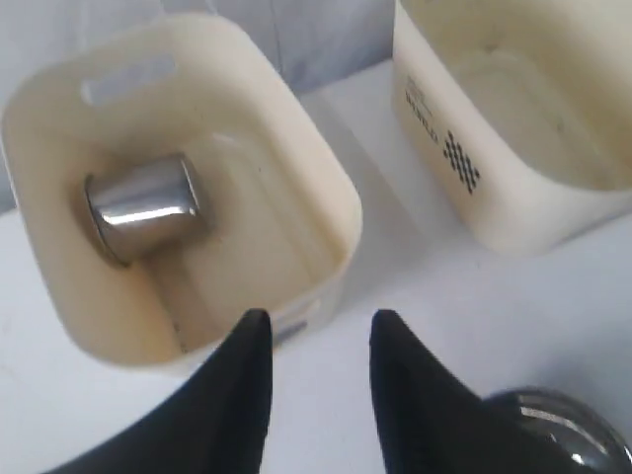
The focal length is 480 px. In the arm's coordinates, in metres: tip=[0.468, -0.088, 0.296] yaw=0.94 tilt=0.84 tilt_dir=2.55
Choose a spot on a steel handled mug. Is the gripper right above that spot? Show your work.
Steel handled mug: pixel (152, 204)
Going straight down, the gripper lands at: (333, 431)
Gap right in the picture ≈ -0.138 m
Gap up in the picture ≈ 0.155 m
Picture right, in the arm's axes = (cos(yaw), sin(yaw)) = (cos(0.94), sin(0.94)) = (0.590, 0.808)
Picture up, in the arm's axes = (-sin(yaw), cos(yaw)) = (-0.808, 0.590)
Move = gap right × picture right + gap up × picture up = -0.138 × (0.590, 0.808) + 0.155 × (-0.808, 0.590) = (-0.207, -0.020) m
Goal = tip + move = (0.468, -0.088) + (-0.207, -0.020) = (0.261, -0.108) m
Length of the move = √((-0.207)² + (-0.020)²) = 0.208 m
Lined up (within 0.02 m)? 0.208 ≥ 0.02, so no
